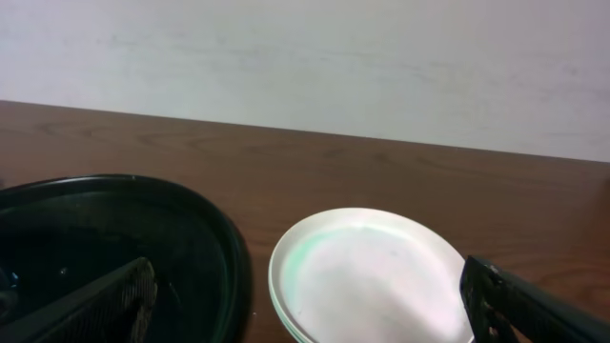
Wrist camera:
Input: Estimate the distance between the fingertips and the plate at (365,271).
Output: 9.2 inches
